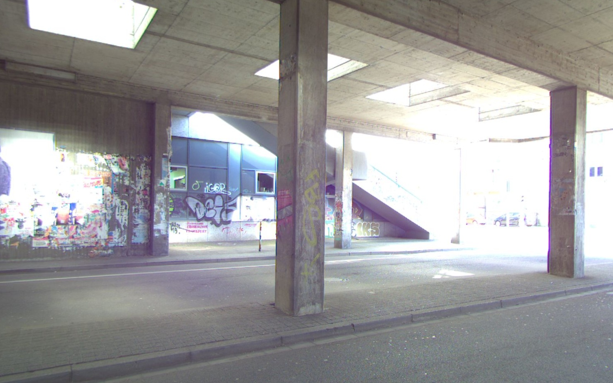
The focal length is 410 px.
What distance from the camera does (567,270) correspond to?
9045 millimetres

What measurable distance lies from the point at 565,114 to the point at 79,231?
12470 millimetres

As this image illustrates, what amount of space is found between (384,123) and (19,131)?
1276cm

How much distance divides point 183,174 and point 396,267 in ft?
31.7

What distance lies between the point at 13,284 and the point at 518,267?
11328 mm

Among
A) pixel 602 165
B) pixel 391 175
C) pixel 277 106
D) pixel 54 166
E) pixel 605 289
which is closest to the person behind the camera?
pixel 277 106

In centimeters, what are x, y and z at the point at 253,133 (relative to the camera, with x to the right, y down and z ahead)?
(-207, -215, 1590)

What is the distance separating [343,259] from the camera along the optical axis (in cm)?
1198

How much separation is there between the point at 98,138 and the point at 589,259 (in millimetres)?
14967

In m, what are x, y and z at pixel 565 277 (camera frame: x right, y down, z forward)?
(5.33, 1.70, 8.51)

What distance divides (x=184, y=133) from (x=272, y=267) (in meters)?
12.0

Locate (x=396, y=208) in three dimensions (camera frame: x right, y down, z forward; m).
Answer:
(4.39, 0.79, 20.10)

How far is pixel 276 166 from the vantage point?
5.48 meters

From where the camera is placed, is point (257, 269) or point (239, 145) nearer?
point (257, 269)

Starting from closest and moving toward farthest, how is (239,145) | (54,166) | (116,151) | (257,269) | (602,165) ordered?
1. (257,269)
2. (54,166)
3. (116,151)
4. (239,145)
5. (602,165)

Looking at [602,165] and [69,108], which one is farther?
[602,165]

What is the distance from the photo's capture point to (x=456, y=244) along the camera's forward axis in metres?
18.2

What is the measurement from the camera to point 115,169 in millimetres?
11716

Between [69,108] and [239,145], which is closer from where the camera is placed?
[69,108]

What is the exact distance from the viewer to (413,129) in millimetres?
18271

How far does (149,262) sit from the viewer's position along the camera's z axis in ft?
35.5

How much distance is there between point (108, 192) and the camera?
11624 mm

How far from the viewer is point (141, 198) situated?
39.8 feet
